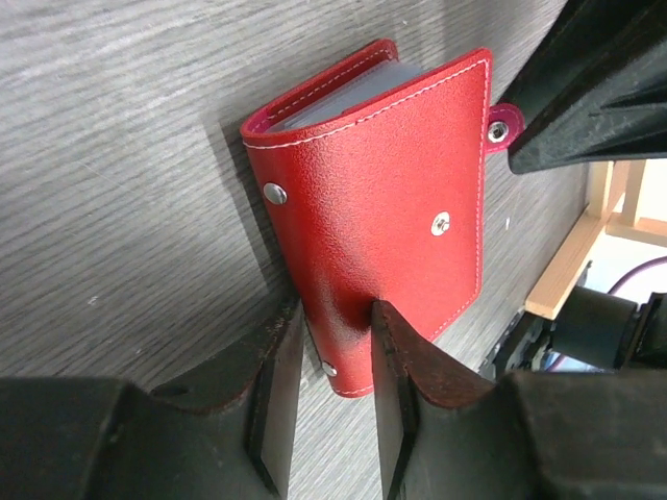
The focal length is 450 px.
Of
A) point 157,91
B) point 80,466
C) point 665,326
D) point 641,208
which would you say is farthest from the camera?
point 641,208

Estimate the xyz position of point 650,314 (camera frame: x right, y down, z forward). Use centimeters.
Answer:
(25.2, 5.1, 34.9)

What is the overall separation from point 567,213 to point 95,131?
0.384 metres

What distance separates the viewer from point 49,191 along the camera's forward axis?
90 millimetres

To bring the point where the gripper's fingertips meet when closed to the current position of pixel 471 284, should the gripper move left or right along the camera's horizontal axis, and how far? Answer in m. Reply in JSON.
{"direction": "right", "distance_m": 0.057}

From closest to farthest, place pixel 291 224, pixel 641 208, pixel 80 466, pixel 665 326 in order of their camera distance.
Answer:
pixel 80 466, pixel 291 224, pixel 665 326, pixel 641 208

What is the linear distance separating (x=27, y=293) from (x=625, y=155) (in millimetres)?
194

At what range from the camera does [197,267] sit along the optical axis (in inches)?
4.72

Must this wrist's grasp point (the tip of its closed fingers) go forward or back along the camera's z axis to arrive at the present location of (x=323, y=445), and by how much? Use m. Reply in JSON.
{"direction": "forward", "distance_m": 0.040}

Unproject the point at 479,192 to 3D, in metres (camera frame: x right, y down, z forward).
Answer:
(0.053, -0.021, 0.163)

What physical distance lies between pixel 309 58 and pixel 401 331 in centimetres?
8.1

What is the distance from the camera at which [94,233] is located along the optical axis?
98mm

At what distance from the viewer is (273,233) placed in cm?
13.7

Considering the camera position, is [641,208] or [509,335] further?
[641,208]

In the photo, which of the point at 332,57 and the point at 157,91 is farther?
the point at 332,57

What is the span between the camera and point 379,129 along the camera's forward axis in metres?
0.118

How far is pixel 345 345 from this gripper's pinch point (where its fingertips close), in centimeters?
1.4

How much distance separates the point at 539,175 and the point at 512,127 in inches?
5.99

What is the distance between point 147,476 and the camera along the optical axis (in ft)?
0.130

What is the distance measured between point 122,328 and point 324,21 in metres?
0.100

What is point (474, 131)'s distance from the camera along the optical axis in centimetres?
14.5

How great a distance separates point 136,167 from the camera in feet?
0.331

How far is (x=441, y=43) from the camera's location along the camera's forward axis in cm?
17.6

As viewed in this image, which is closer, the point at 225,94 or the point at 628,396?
the point at 628,396

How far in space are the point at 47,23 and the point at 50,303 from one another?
0.055 meters

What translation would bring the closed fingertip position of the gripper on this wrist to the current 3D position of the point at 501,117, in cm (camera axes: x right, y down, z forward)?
(6.3, -6.9, 1.8)

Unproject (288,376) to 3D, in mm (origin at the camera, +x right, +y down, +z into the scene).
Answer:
(-11, 30, 108)
